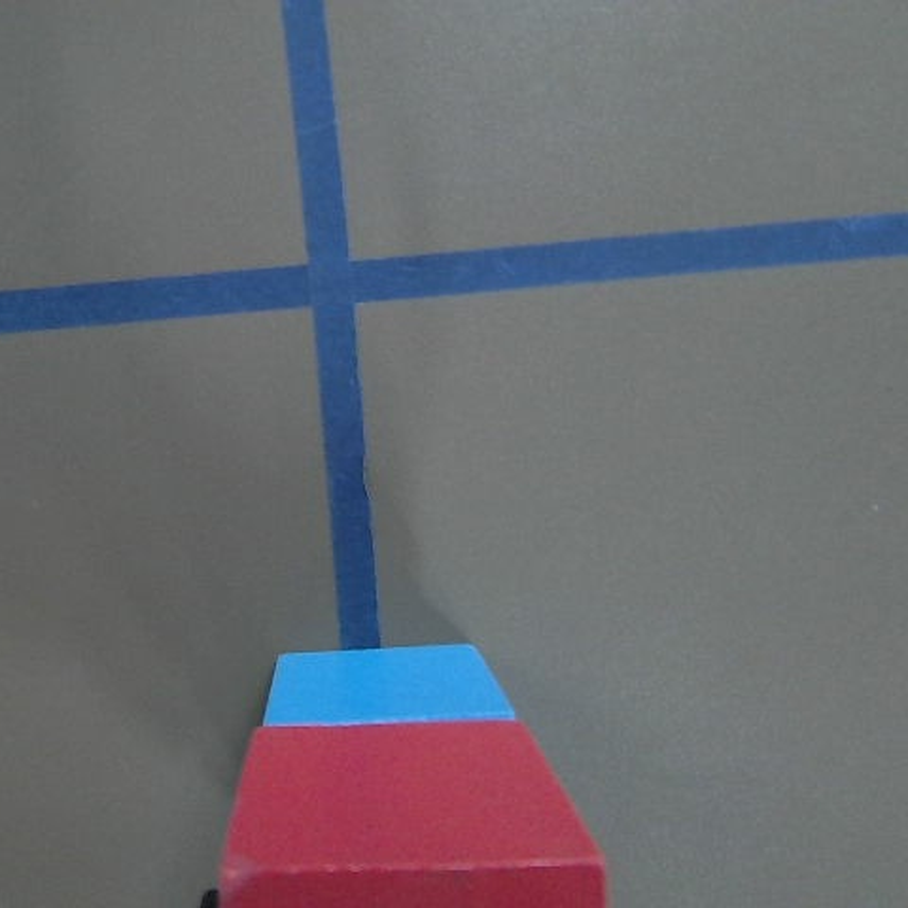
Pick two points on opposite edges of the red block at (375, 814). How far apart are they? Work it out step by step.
Real span ≈ 5.1 cm
Edges: (233, 814), (576, 814)
Span in pixels = 576 − 233 = 343 px
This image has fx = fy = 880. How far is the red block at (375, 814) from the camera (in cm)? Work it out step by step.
Depth = focal length × real span ÷ span in pixels = 880 × 5.1 ÷ 343 = 13.1 cm
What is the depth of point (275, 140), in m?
0.208
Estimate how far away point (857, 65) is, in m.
0.206
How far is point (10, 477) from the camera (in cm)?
21.4
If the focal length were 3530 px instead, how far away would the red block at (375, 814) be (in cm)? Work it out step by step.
Depth = focal length × real span ÷ span in pixels = 3530 × 5.1 ÷ 343 = 52.5 cm
